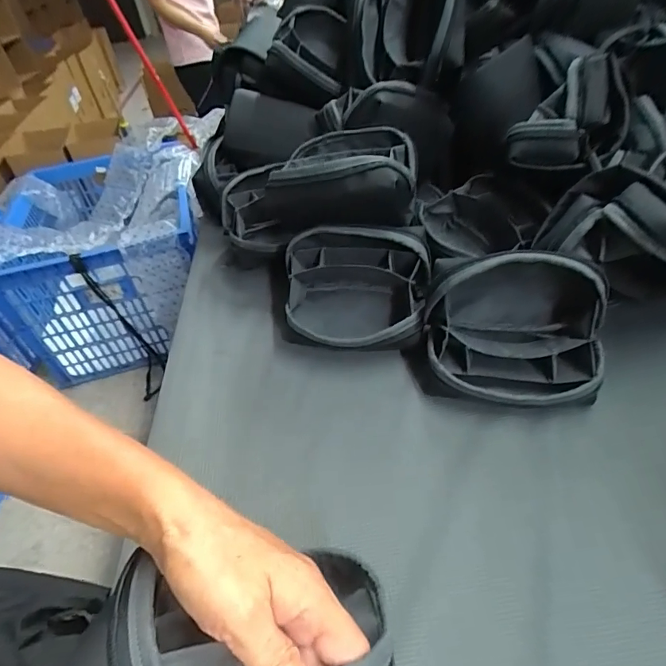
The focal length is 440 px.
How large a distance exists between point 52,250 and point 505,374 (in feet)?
6.292

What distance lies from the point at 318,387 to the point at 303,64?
541 millimetres

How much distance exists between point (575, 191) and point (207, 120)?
2.357m

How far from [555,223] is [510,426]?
21.4cm

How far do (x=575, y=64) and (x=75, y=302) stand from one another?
5.253 ft

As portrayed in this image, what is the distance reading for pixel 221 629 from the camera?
179mm

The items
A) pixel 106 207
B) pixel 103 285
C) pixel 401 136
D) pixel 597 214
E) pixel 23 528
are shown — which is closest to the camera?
pixel 597 214

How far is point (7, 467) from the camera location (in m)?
0.220

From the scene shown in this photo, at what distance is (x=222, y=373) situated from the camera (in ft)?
1.725

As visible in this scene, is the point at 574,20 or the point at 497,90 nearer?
the point at 497,90

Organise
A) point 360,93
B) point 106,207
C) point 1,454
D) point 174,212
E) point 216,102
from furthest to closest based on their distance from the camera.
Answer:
point 216,102, point 106,207, point 174,212, point 360,93, point 1,454

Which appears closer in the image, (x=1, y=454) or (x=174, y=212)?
(x=1, y=454)

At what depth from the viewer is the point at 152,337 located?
173.9 cm

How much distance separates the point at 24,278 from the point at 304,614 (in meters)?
1.686

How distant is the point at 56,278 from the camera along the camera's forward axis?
1.511 metres

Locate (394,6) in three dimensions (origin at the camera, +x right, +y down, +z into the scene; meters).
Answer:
(0.079, -0.420, 0.572)

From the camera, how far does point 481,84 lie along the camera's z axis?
0.599 metres

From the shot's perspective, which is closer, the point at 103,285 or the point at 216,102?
the point at 103,285

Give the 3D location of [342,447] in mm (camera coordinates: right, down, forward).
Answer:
(10, 115, 447)

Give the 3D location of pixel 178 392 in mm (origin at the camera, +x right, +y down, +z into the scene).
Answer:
(-174, 67, 500)

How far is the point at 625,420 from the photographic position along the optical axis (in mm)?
413

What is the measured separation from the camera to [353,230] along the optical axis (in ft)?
1.662

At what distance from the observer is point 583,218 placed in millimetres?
433
